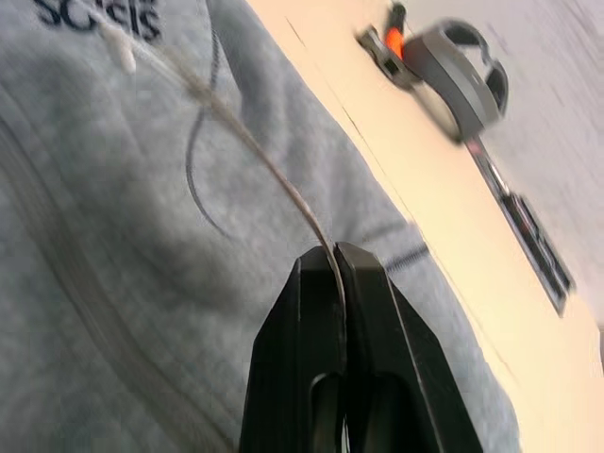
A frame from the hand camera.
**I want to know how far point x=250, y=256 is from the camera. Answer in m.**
approximately 0.134 metres

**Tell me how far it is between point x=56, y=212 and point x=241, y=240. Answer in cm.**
approximately 5.7 centimetres

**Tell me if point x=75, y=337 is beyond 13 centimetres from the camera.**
no

